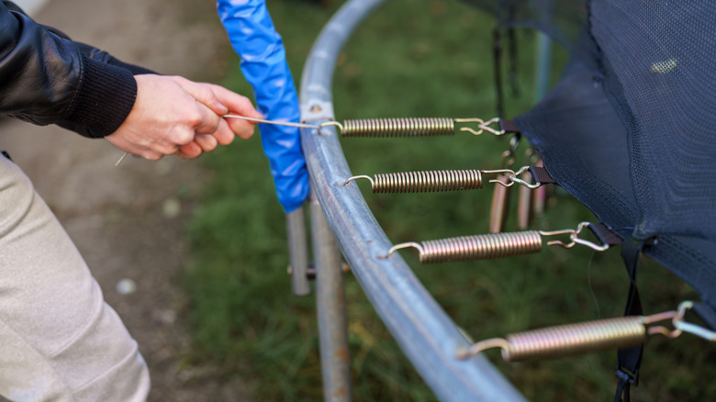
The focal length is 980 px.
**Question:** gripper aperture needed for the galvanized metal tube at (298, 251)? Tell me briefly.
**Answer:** Maybe 25 mm.

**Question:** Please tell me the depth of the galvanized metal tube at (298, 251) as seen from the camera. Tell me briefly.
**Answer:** 1247 mm, roughly.

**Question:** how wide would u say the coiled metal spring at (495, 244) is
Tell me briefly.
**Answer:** Just about 21 mm.

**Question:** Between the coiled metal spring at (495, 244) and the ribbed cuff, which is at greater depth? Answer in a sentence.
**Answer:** The ribbed cuff is further.

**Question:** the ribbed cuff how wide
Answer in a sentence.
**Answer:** My estimate is 79 mm.

